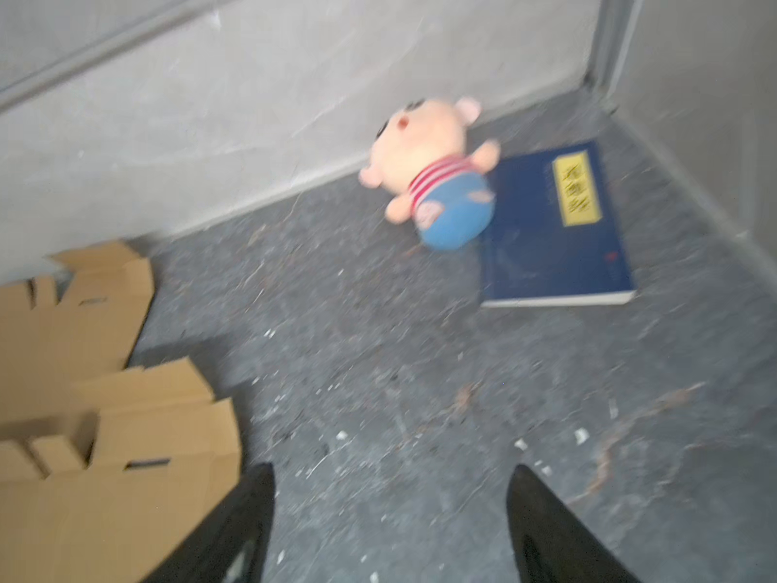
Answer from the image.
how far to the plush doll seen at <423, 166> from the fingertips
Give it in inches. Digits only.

12.1

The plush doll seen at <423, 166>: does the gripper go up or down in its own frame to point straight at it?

up

